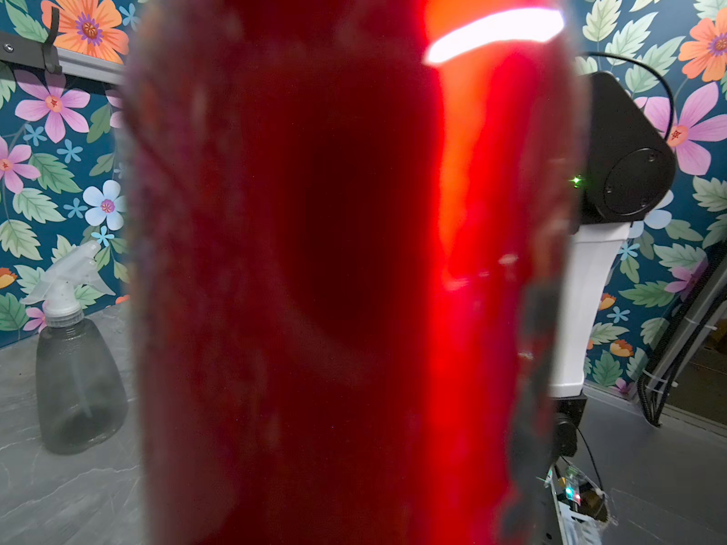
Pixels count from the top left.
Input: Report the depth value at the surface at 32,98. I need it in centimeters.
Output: 40.6
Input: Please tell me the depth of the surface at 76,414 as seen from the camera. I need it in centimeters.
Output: 33.1
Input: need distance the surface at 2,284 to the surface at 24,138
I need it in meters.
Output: 0.216
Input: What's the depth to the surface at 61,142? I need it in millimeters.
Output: 451
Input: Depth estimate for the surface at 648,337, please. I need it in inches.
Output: 24.8
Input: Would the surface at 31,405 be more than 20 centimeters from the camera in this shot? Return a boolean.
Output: true
